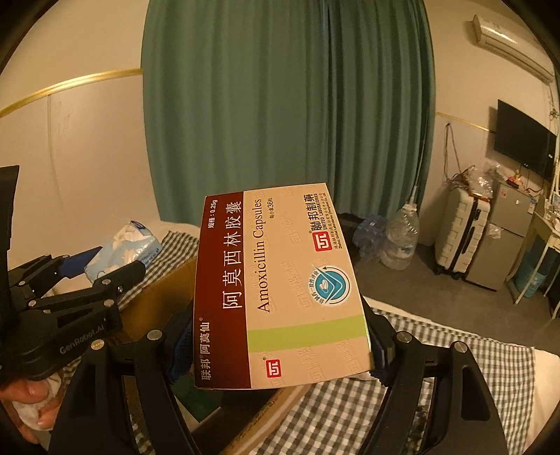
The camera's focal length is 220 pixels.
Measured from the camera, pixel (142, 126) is 0.53 metres away.
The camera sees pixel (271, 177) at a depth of 1.33 metres.
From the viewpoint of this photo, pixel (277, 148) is 1.30 metres away.
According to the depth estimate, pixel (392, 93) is 1.34 metres from the camera.
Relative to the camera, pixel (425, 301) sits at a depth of 1.10 metres.
